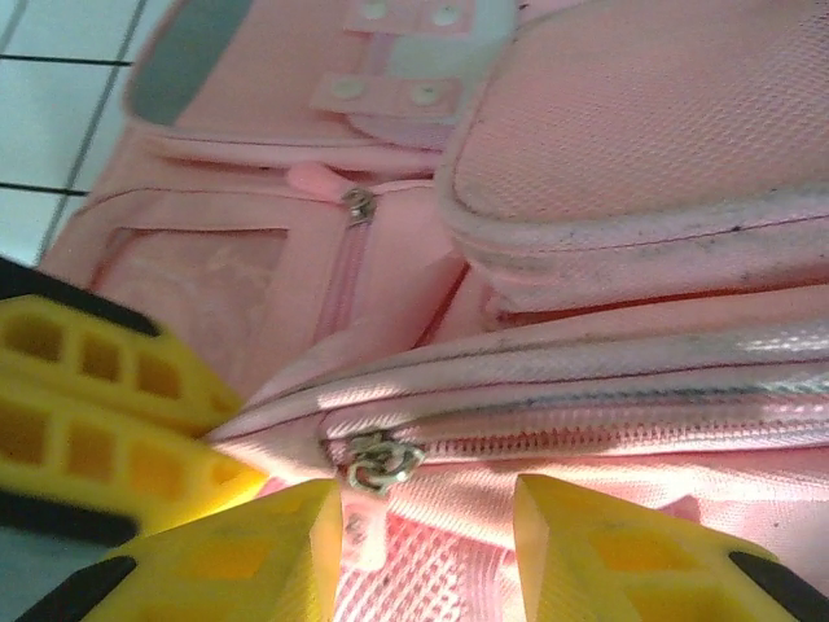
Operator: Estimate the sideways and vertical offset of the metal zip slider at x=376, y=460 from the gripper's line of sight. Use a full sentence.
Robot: The lateral and vertical move bringing the gripper in line with the metal zip slider at x=376, y=460 is 0.009 m left and 0.006 m up.
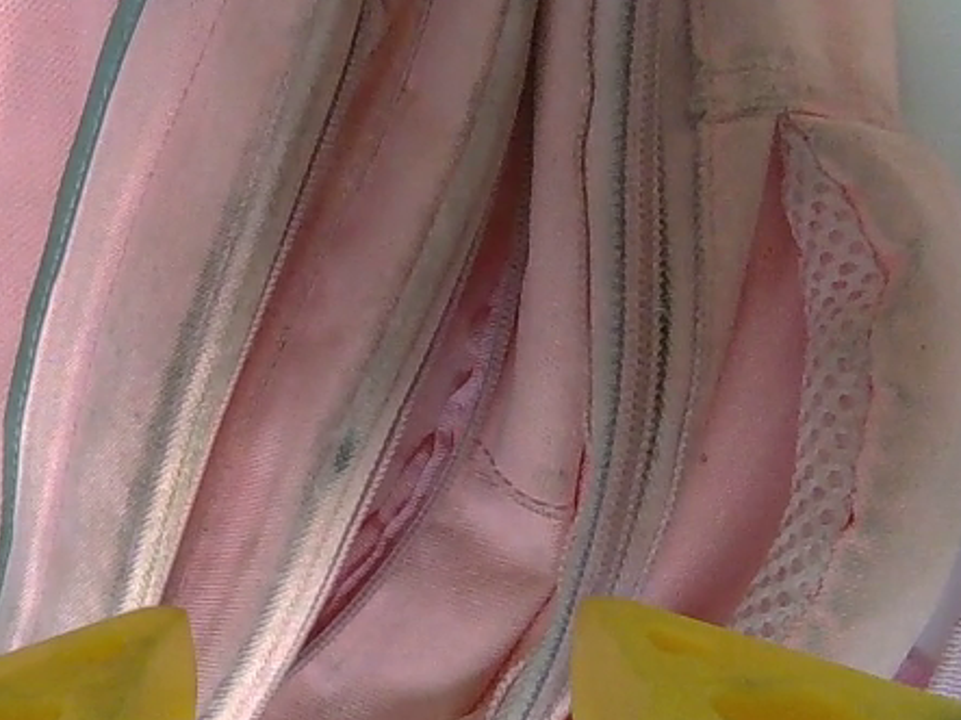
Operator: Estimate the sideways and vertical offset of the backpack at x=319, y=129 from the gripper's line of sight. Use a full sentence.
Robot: The lateral and vertical move bringing the gripper in line with the backpack at x=319, y=129 is 0.009 m left and 0.040 m up.
